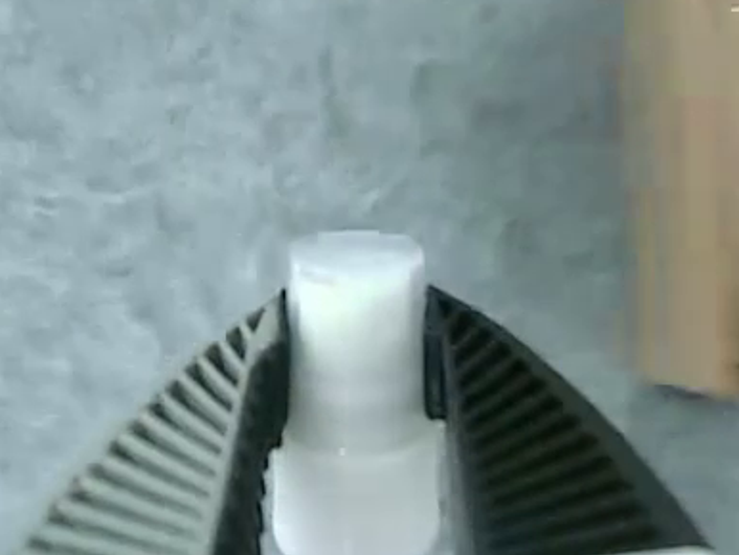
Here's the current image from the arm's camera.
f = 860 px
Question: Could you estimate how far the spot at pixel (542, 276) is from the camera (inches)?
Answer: The camera is 8.9 in from the spot at pixel (542, 276).

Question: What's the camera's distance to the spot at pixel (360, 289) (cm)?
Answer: 12.0 cm.

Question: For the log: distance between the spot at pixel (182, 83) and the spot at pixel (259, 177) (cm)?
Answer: roughly 3.3 cm

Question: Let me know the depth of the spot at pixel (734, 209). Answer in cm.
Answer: Estimated at 22.5 cm.

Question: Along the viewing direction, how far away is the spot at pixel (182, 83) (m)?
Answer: Somewhere near 0.234 m.

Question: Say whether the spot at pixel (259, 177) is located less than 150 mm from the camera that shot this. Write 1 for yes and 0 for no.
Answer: 0

